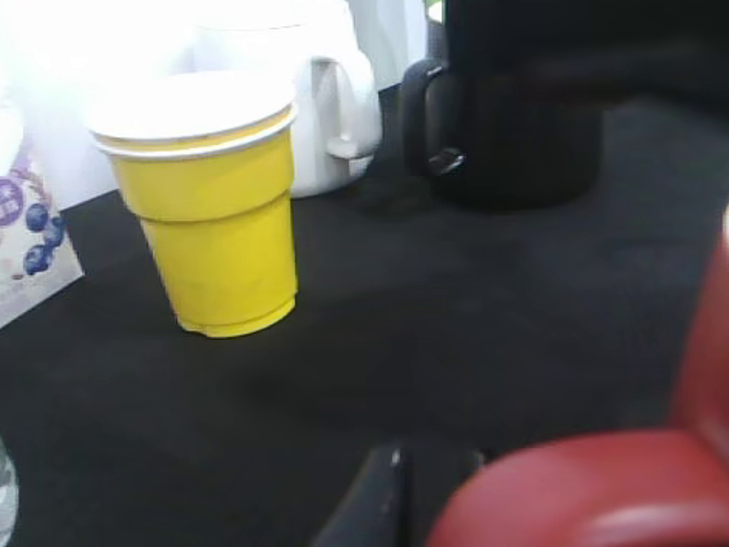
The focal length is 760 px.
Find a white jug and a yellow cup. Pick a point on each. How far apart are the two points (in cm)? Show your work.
White jug: pixel (317, 101), depth ≈ 38.2 cm
Yellow cup: pixel (209, 209), depth ≈ 25.7 cm
Offset in the image plane ≈ 7.2 cm
Depth offset = 38.2 - 25.7 = 12.5 cm
Straight-line distance = √(offset in the image plane² + depth offset²) = √(7.2² + 12.5²) = 14.4 cm
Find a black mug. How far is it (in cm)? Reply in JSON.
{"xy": [504, 132], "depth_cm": 35.1}
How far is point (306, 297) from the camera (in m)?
0.31
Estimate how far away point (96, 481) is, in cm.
22.3
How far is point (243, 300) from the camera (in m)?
0.28
